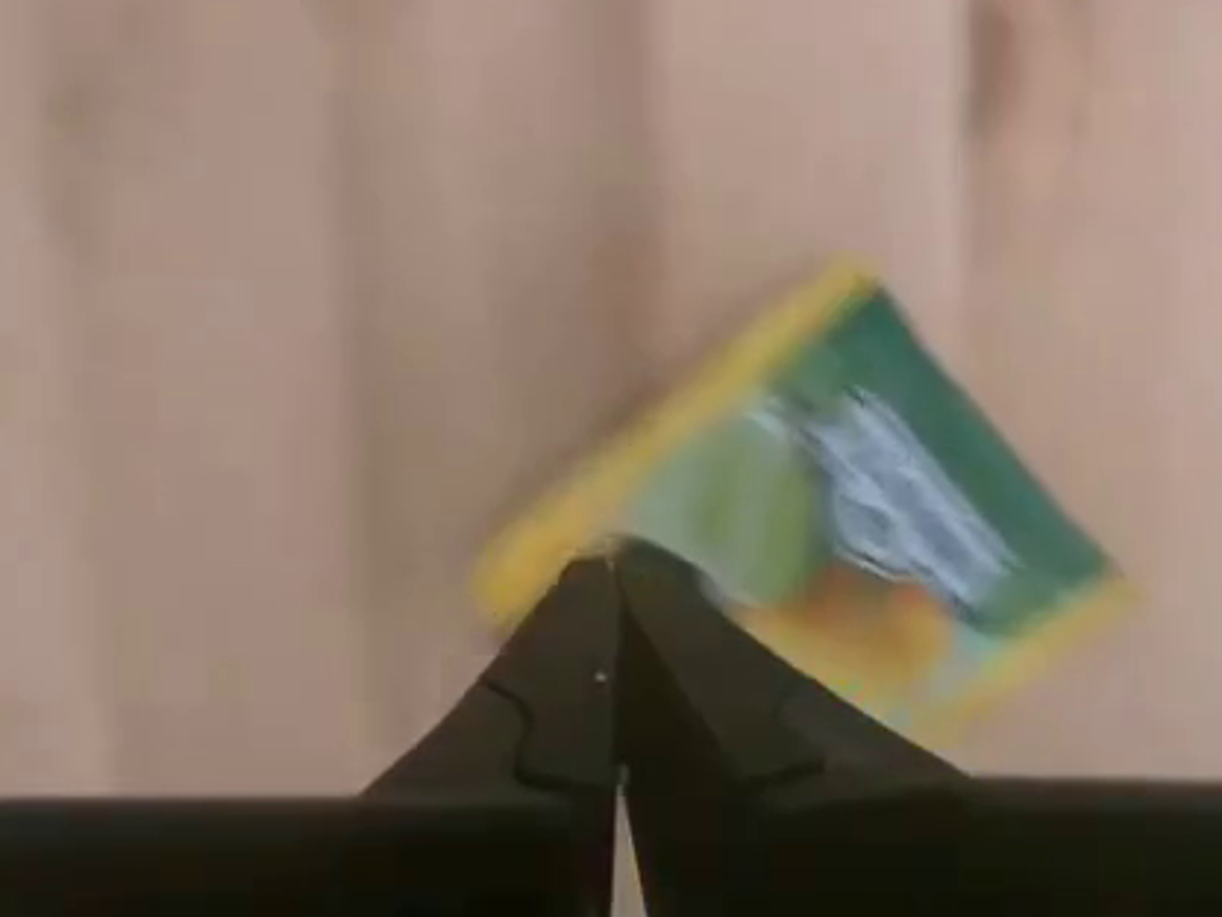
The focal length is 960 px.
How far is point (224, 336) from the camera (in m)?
0.146
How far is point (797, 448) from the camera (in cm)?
13.6
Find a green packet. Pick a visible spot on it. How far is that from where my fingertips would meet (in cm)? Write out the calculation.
Where the fingertips would meet: at (620, 601), depth ≈ 10.9 cm
Green packet: at (818, 471), depth ≈ 13.6 cm
Ahead = object depth - fingertip depth = 13.6 - 10.9 = 2.7 cm
Right of the fingertips ≈ 3.1 cm
Down from the fingertips ≈ -1.4 cm
Distance = sqrt(ahead^2 + right^2 + down^2) = sqrt(2.7^2 + 3.1^2 + (-1.4)^2) = 4.3 cm
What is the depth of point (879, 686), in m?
0.139
